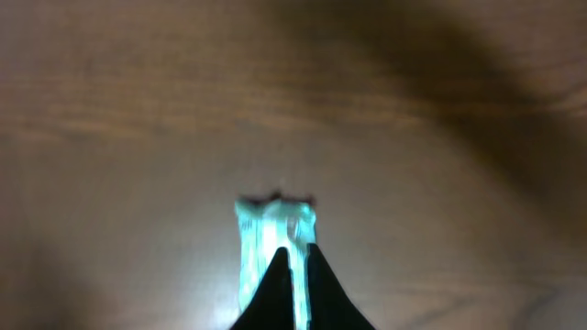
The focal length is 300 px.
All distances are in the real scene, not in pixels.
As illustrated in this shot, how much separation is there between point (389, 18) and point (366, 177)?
169 millimetres

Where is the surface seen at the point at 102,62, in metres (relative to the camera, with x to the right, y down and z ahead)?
(-0.194, -0.104, 0.303)

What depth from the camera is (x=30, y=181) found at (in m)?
0.30

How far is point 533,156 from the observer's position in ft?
1.01

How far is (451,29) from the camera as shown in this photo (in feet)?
1.03

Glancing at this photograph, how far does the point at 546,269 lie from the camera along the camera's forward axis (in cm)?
30.3

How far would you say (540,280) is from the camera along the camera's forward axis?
302 millimetres

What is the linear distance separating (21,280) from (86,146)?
14.6 centimetres

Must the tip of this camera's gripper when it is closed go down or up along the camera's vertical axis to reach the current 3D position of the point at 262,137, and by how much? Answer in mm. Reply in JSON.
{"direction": "up", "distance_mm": 61}

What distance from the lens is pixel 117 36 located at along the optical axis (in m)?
0.30

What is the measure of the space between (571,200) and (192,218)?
392 millimetres

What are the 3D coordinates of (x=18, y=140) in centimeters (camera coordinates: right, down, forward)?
(-27.5, -2.3, 29.8)

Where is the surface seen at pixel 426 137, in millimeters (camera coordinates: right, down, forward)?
(141, -27, 307)

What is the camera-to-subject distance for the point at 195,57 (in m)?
0.30

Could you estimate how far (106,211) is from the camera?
11.70 inches

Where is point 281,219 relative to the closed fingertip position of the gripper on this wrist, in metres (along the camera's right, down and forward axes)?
(-0.010, 0.021, 0.204)

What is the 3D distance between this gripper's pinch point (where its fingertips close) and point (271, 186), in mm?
208

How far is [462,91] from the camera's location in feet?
1.02

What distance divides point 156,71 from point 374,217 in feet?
0.88

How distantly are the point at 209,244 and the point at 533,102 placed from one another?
1.209 ft

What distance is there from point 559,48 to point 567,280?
0.796 feet

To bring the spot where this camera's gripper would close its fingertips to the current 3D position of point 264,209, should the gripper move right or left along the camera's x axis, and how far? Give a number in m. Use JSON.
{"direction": "left", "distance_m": 0.026}
